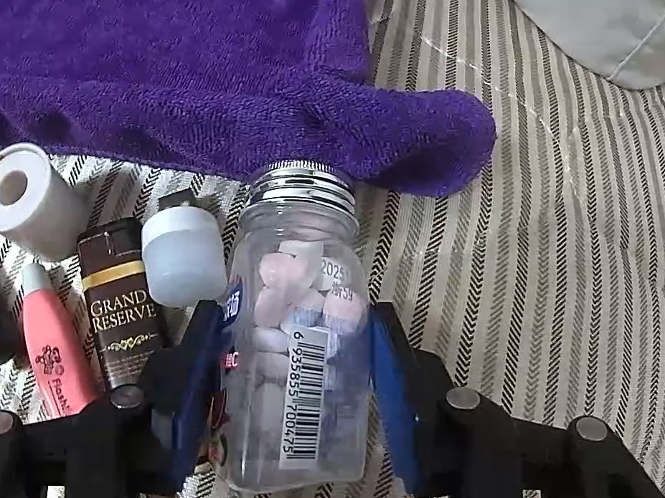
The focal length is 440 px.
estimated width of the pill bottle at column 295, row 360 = 3.3 centimetres
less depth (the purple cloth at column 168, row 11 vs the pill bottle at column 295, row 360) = the pill bottle
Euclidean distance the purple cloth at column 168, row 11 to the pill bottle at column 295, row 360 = 16.0 centimetres
